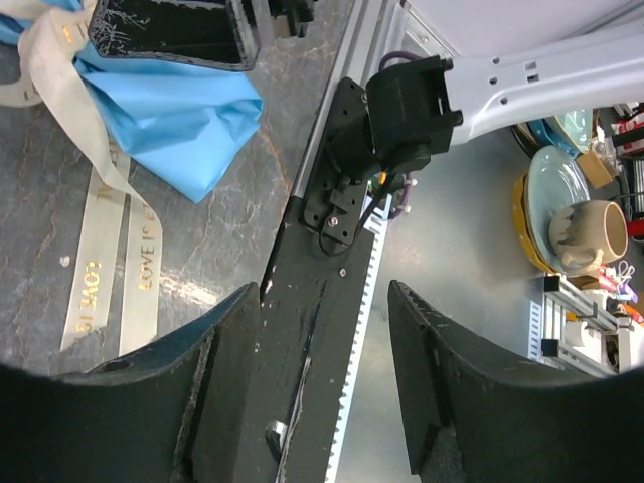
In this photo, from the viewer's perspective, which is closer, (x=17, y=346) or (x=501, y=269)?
(x=17, y=346)

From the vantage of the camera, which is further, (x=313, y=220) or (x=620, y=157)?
(x=620, y=157)

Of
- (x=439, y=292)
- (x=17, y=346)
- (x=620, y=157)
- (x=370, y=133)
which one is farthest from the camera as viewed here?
(x=620, y=157)

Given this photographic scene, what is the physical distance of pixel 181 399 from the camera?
7.3 centimetres

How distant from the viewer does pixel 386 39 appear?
540 mm

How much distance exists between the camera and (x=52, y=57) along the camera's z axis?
23.7 centimetres

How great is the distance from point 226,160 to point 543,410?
319 millimetres

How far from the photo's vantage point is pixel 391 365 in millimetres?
447

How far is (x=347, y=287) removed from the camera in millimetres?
423

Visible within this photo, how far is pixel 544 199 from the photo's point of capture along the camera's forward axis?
2.128ft

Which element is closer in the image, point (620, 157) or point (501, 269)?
point (501, 269)

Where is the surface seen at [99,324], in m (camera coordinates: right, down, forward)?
(-0.166, 0.059, 0.285)

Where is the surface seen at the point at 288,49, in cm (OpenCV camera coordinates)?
(-4.4, -21.6, 43.8)

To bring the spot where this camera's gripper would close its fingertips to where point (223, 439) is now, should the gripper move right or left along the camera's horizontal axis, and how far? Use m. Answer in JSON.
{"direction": "left", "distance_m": 0.025}

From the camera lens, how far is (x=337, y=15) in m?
0.50

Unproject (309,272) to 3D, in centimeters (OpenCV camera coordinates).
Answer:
(-1.8, 2.9, 39.9)

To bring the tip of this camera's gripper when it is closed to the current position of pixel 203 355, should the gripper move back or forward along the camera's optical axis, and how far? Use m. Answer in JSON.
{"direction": "back", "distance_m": 0.063}

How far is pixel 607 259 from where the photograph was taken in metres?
0.59

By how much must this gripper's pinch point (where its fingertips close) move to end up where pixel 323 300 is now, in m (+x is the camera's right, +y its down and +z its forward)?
(-0.003, 0.040, 0.253)

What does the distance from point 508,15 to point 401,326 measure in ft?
2.01

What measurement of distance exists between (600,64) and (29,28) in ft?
1.28

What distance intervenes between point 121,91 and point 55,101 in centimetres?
3.9

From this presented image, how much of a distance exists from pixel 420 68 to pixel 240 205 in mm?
197

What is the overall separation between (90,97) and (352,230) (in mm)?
268

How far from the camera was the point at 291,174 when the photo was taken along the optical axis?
0.41 m

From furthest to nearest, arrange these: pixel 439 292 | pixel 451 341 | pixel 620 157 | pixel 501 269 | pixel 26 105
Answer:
pixel 620 157
pixel 501 269
pixel 439 292
pixel 26 105
pixel 451 341

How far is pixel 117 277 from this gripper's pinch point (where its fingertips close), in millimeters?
216
